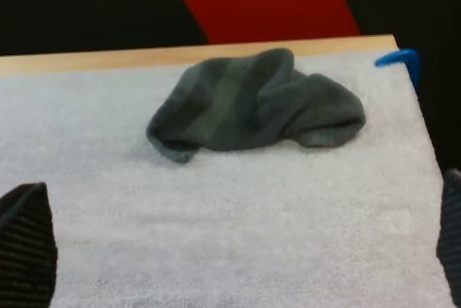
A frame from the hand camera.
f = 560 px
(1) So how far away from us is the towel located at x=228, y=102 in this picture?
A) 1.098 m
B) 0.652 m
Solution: B
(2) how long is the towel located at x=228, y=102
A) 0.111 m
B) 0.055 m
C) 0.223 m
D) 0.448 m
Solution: C
